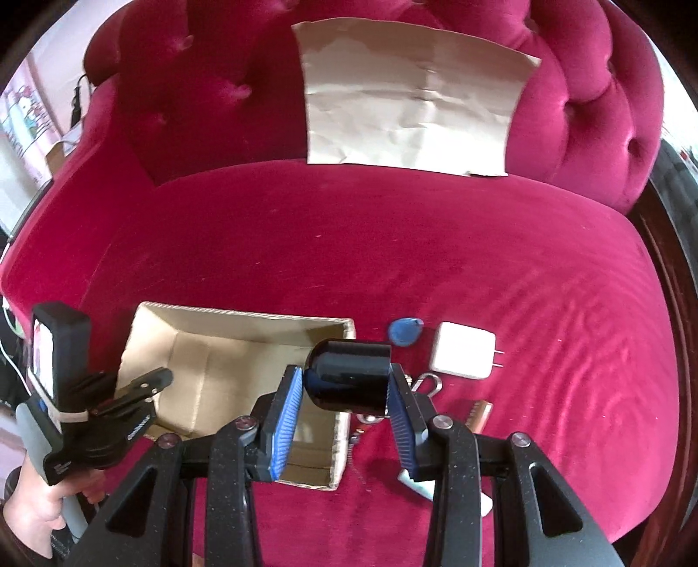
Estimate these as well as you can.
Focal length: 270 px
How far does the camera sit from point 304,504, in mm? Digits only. 184
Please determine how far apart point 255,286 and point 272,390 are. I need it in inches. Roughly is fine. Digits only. 5
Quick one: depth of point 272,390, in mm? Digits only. 228
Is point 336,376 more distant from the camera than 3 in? Yes
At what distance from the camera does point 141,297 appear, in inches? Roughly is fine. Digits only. 11
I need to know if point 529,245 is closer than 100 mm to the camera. No
